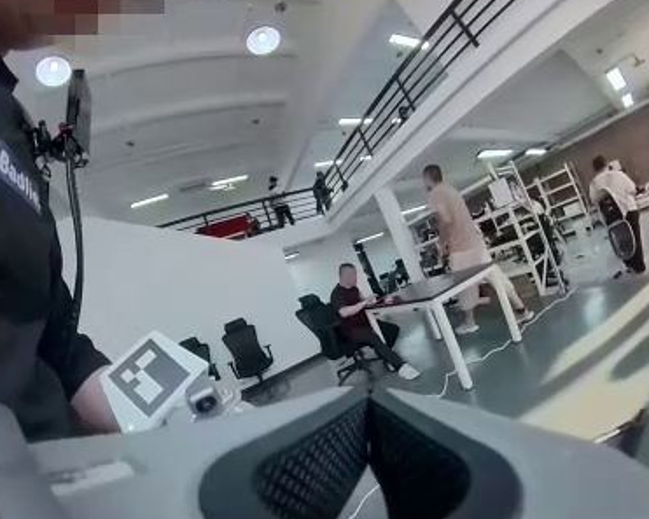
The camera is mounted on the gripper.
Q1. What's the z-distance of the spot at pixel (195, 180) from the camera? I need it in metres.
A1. 7.494 m

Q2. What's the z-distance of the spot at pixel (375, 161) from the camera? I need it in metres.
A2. 3.894 m

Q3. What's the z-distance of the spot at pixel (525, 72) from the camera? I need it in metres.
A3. 1.726 m

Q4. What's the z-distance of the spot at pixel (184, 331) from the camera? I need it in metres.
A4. 3.558 m

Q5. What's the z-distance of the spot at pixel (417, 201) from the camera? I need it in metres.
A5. 5.294 m

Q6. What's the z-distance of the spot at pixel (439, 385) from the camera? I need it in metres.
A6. 1.743 m

